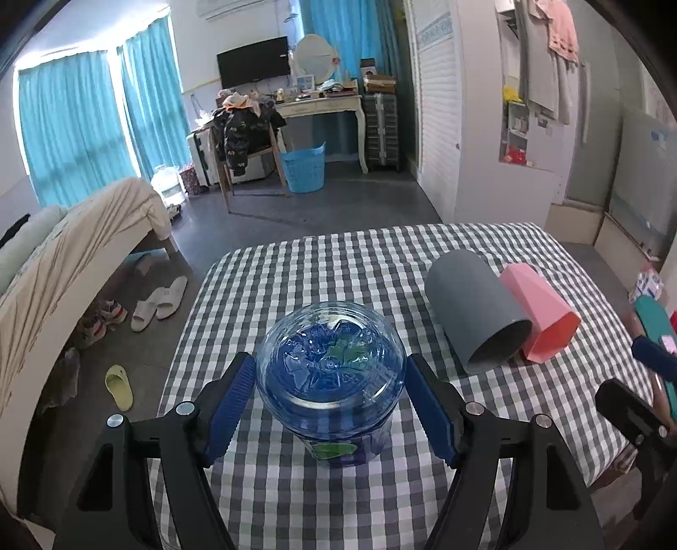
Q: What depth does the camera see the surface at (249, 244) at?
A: It's about 1.41 m away.
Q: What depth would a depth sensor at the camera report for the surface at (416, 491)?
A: I'd estimate 0.13 m.
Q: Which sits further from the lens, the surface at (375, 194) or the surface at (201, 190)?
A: That would be the surface at (201, 190).
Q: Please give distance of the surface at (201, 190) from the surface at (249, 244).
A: Estimated: 1.52 m.
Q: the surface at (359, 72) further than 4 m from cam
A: no
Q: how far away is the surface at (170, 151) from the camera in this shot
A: 2.45 m from the camera.
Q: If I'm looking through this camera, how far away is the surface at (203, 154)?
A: The depth is 2.06 m.
